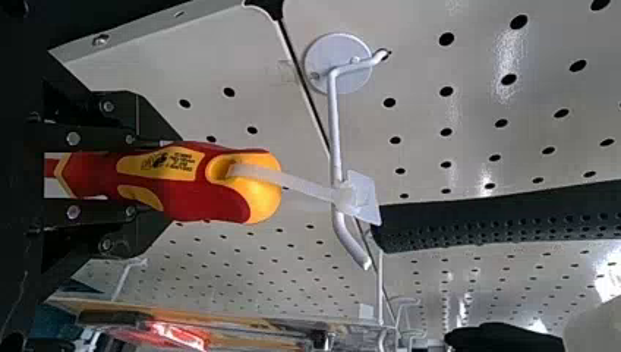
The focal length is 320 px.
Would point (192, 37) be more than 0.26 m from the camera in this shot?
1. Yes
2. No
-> 2.
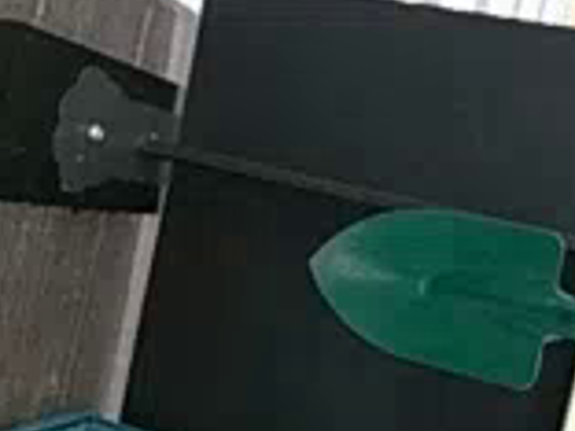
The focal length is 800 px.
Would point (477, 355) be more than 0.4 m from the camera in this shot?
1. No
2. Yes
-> 1.
